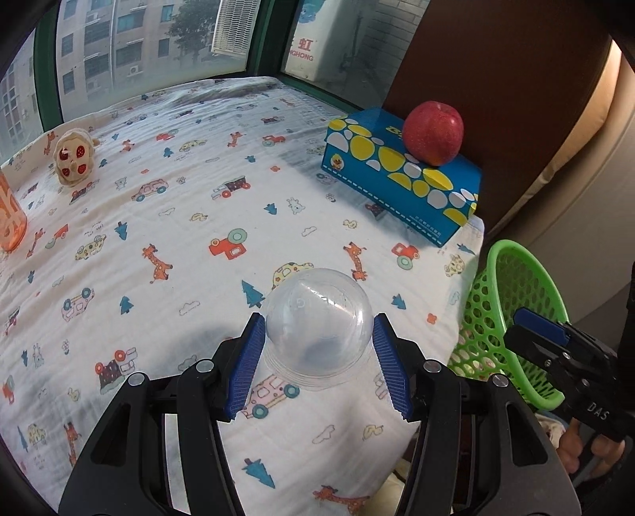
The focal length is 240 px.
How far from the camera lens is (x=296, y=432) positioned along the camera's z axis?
0.519 ft

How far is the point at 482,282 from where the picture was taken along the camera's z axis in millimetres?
275

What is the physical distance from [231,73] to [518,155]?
761 mm

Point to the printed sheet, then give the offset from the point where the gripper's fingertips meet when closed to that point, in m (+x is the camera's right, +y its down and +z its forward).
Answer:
(171, 246), offset (-0.158, -0.045, 0.097)

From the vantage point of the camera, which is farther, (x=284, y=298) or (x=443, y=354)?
(x=443, y=354)

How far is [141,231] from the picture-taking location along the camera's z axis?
22.7cm

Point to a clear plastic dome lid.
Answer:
(317, 324)

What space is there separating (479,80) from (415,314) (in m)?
0.378

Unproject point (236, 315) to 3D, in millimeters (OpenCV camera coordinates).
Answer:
(-75, 53, 209)

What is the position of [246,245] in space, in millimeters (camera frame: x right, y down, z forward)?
(-78, -11, 253)

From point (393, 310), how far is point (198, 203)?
0.257m

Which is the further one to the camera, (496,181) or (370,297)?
(496,181)

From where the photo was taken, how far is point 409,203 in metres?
0.308

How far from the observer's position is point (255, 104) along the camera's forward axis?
0.467 metres

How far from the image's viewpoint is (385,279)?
0.267 meters

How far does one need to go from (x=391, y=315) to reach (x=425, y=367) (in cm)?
17.2

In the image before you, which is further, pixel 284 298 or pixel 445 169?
pixel 445 169

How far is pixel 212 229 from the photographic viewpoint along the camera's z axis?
0.832 ft

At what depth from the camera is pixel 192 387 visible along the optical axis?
0.063m
